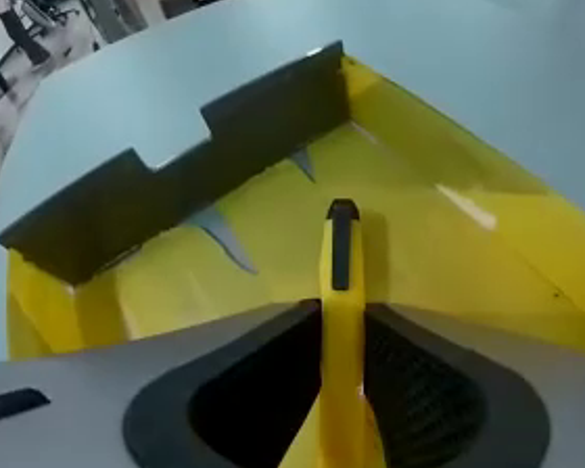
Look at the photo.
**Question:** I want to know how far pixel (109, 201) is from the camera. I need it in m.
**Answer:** 0.148 m

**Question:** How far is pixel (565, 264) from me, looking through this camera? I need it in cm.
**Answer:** 10.3 cm

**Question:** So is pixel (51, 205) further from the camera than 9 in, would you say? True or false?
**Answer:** False

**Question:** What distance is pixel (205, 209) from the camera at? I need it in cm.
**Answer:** 17.2 cm

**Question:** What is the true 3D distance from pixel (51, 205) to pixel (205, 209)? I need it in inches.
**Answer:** 3.0 in

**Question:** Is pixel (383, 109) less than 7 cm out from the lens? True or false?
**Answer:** False

